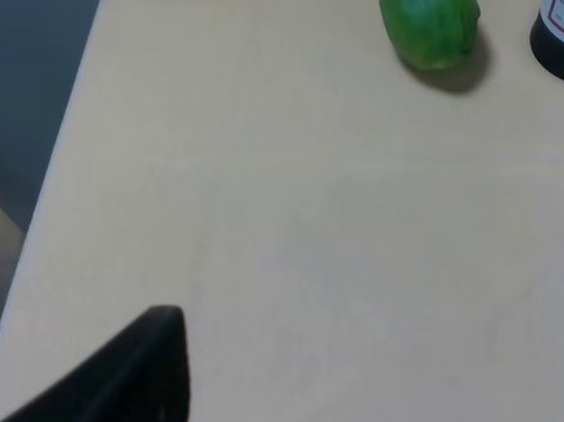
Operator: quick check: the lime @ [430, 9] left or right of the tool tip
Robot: To grasp the lime @ [430, 9], the jaws have to slide right.
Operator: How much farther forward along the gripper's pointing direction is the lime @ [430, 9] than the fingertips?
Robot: Measured along the approach axis, the fingertips are short of the lime @ [430, 9] by 31.0 centimetres.
